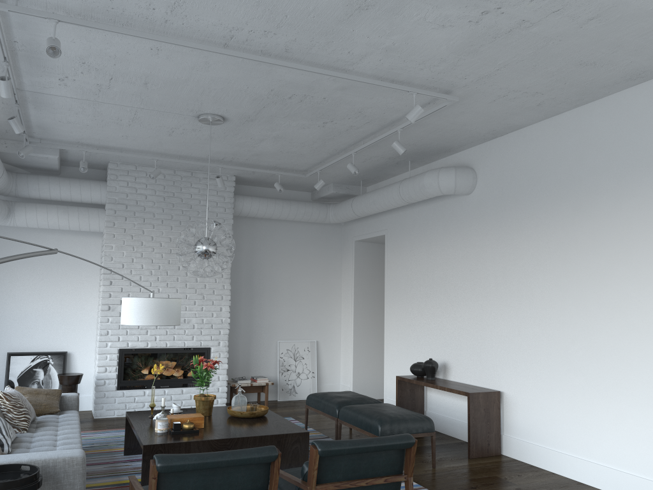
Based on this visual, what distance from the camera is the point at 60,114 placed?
5.48 metres

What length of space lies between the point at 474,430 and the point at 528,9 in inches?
150

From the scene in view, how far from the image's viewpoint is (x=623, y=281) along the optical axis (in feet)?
14.8

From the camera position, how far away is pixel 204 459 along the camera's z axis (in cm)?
278

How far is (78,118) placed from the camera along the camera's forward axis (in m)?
5.61

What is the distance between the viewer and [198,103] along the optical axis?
5.11 meters

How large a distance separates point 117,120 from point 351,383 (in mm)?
5123

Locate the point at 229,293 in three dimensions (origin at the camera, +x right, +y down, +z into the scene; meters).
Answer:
(-1.33, 0.66, 7.75)

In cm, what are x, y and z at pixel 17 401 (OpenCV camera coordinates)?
(-244, 124, 447)

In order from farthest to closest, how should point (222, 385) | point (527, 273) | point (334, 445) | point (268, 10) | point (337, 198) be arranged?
1. point (337, 198)
2. point (222, 385)
3. point (527, 273)
4. point (268, 10)
5. point (334, 445)

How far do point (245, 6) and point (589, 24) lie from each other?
2153 mm

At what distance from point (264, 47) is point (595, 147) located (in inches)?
115

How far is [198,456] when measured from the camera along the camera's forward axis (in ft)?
9.16

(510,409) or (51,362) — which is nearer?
(510,409)

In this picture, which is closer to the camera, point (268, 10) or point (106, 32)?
point (268, 10)

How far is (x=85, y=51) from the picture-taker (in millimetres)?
4079

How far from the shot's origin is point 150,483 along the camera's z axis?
271 centimetres

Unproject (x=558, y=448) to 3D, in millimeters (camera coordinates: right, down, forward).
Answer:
(2046, 1793, 4991)

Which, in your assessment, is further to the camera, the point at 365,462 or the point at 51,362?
the point at 51,362

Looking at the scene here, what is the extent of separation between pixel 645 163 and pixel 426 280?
121 inches

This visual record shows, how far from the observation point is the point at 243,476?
2.94 metres

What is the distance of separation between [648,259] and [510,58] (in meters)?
1.86

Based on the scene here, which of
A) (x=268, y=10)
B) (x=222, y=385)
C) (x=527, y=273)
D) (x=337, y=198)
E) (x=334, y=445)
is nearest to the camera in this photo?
(x=334, y=445)
